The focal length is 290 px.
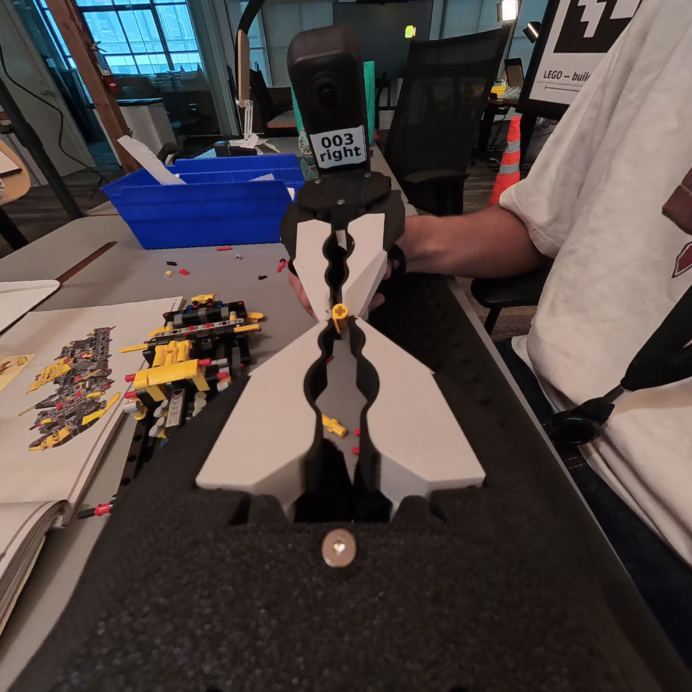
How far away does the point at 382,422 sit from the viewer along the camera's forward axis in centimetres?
7.9

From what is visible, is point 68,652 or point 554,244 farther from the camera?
point 554,244

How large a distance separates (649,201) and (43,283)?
2.287 ft

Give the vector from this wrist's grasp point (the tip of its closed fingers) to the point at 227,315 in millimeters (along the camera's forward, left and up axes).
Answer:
(164, 129, 19)

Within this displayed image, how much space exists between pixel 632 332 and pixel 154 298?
1.668ft

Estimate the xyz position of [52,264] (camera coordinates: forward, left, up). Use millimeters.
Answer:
(481, 487, 135)

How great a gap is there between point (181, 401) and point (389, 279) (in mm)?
253

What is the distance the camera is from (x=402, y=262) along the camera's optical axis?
230 millimetres

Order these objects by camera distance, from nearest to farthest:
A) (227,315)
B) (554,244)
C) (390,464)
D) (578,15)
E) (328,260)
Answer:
(390,464) < (328,260) < (227,315) < (554,244) < (578,15)

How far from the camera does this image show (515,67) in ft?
11.507

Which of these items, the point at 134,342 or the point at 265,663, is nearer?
the point at 265,663

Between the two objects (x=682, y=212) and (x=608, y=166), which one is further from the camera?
(x=608, y=166)

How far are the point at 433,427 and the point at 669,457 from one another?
227mm

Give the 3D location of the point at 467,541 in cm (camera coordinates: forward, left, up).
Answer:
(5.1, -2.1, -3.4)

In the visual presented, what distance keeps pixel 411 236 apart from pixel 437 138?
3.514 feet

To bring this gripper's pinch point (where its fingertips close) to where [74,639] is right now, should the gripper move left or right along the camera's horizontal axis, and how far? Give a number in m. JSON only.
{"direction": "left", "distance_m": 0.040}

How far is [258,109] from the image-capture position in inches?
135.65

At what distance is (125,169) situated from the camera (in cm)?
350.6

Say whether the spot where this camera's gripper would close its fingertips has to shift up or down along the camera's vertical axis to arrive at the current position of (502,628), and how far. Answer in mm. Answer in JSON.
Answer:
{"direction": "down", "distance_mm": 55}

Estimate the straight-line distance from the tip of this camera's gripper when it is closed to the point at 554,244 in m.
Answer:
0.323

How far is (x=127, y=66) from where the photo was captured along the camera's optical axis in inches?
192.38

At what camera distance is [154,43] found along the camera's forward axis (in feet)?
16.297

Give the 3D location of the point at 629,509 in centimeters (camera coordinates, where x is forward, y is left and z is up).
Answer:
(21.9, -21.3, -12.3)

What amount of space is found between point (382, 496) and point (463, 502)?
14.2 cm

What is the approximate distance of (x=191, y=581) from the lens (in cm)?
4.6

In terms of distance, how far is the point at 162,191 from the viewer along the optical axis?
0.445 meters

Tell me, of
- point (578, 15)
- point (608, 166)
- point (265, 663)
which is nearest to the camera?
point (265, 663)
